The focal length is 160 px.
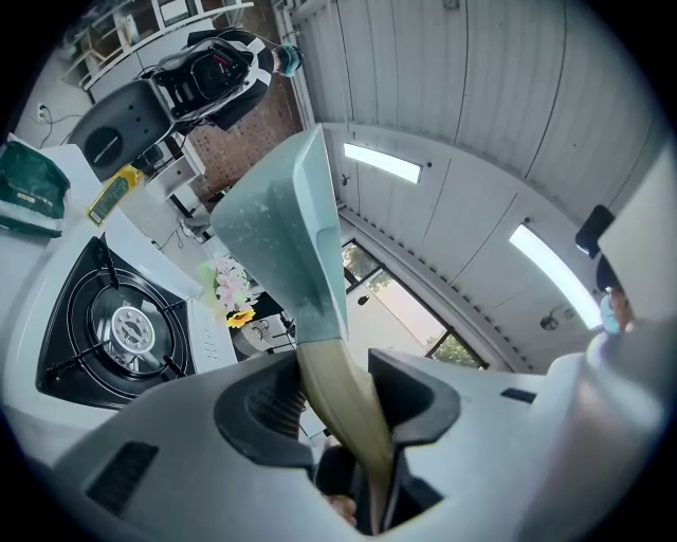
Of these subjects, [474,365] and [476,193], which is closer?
[476,193]

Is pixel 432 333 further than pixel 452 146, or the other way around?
pixel 432 333

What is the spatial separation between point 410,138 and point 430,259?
5.994ft

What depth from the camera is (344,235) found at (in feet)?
11.28

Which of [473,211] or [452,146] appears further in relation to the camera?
[473,211]

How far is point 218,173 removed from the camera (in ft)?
6.69

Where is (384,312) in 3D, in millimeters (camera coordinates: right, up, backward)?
(822, -733, -2721)

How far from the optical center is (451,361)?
2180mm

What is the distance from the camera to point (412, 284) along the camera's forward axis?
8.919ft

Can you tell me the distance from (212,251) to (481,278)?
413.8 centimetres

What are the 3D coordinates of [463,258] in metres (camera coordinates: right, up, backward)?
(1.713, 0.173, -1.849)

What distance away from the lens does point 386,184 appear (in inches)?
90.04

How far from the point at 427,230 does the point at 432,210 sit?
344mm

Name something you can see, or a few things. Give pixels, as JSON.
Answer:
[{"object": "bare burner", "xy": [128, 335]}, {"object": "handle", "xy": [335, 398]}, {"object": "pan", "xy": [284, 228]}]

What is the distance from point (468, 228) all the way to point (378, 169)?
5.113ft

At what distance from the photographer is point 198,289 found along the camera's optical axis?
416 millimetres

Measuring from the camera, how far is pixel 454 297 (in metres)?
2.22

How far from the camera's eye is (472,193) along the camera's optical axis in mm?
1291
